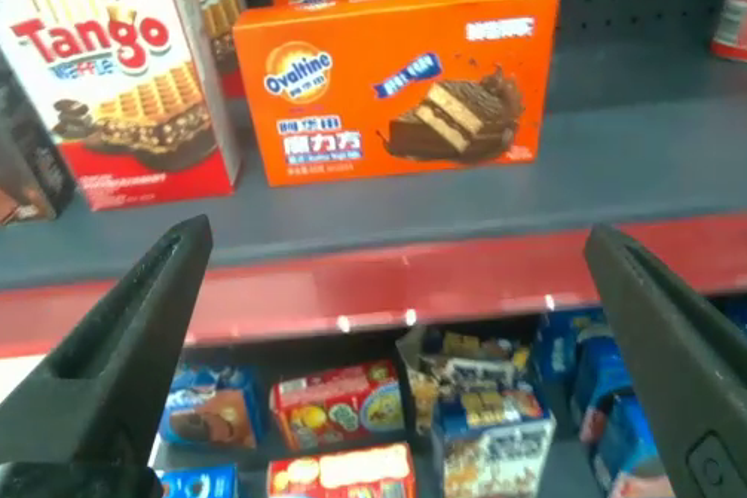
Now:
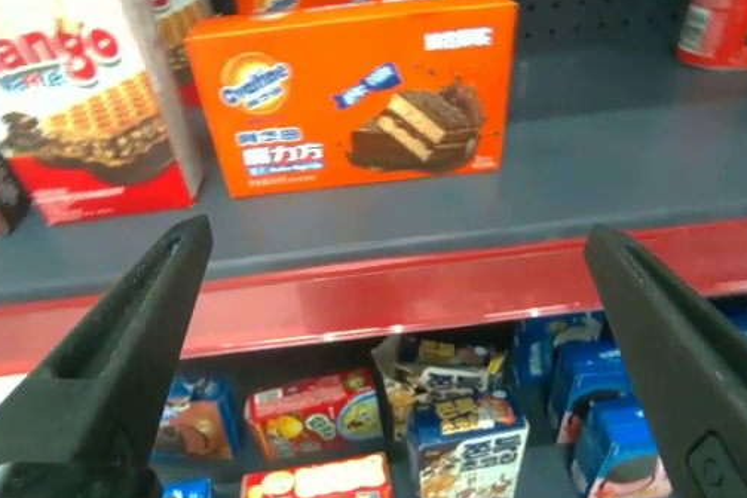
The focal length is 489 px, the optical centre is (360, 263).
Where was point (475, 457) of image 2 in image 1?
[501, 449]
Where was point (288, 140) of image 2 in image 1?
[328, 129]
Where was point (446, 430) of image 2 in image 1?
[472, 421]
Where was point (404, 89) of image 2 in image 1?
[444, 79]
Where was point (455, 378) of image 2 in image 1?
[479, 371]
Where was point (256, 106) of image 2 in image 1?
[298, 94]
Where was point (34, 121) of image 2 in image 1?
[85, 108]
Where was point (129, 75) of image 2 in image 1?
[178, 63]
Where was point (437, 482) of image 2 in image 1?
[461, 474]
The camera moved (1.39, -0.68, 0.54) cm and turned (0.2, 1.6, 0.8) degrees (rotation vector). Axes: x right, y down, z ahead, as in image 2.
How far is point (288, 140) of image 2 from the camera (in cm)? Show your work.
Same point in image 1: (328, 129)
Lens distortion: small
With the camera's turn undone = (328, 129) rotated by (-0.2, -1.6, -0.8) degrees = (312, 131)
Parallax in x = 312 - 288 = 24 px
Pixels from centre = 312 - 360 = -48 px
Depth = (focal length * move right - pixels from centre * move ahead) / parallax = (489 * 1.39 - (-48) * 0.54) / 24 = (679.71 - (-25.92)) / 24 = 705.63 / 24 = 29.4 cm
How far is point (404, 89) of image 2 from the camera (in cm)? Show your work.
Same point in image 1: (444, 79)
Lens distortion: small
With the camera's turn undone = (444, 79) rotated by (-0.2, -1.6, -0.8) degrees = (427, 81)
Parallax in x = 427 - 404 = 23 px
Pixels from centre = 427 - 360 = 67 px
Depth = (focal length * move right - pixels from centre * move ahead) / parallax = (489 * 1.39 - 67 * 0.54) / 23 = (679.71 - 36.18) / 23 = 643.53 / 23 = 28.0 cm
